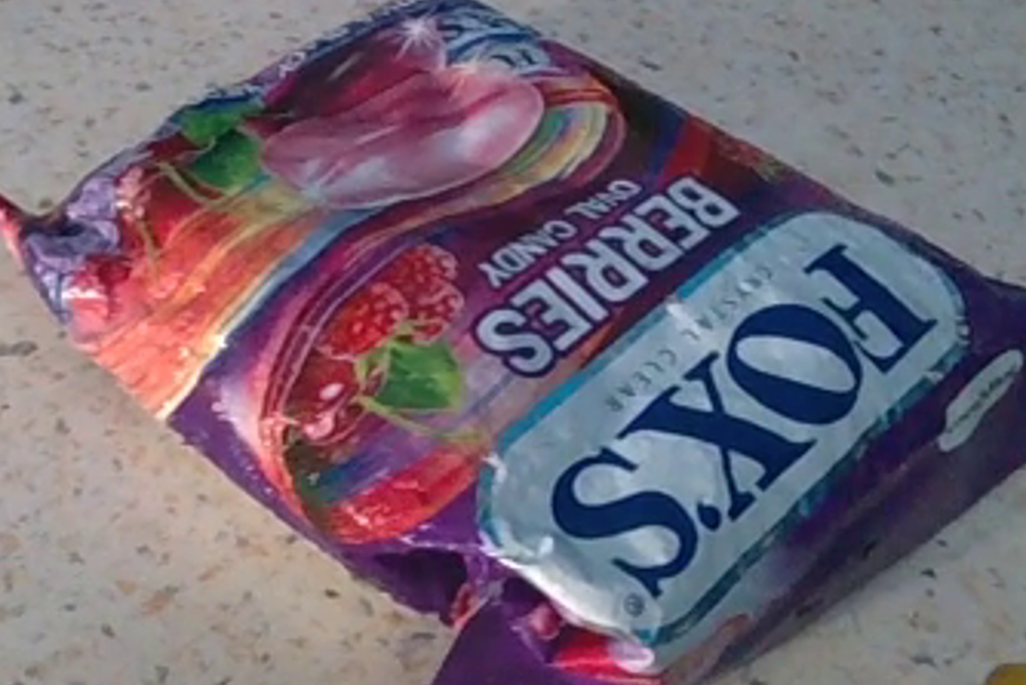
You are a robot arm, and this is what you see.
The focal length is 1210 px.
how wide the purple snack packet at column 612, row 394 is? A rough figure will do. about 5 inches
